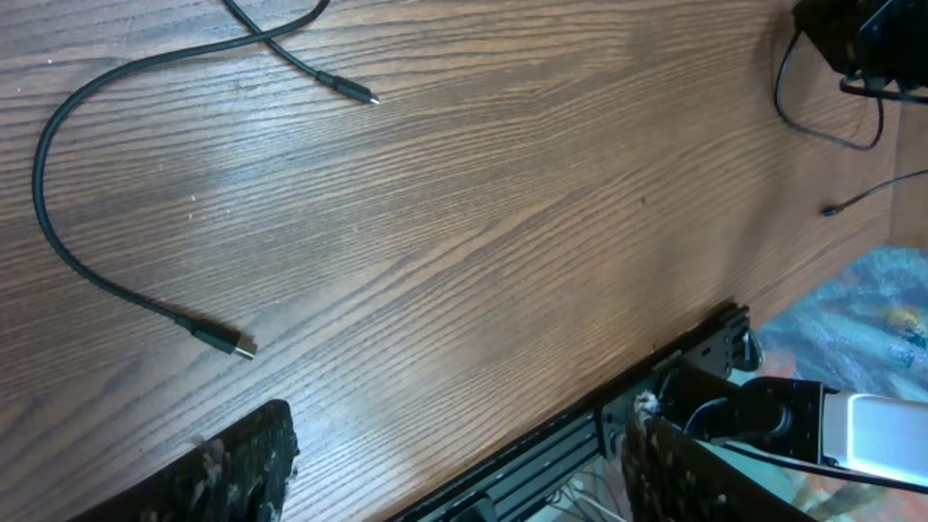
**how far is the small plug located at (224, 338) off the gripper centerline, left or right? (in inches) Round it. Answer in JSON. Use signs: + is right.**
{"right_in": -6}

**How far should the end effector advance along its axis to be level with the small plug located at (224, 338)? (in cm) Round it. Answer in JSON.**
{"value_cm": 17}

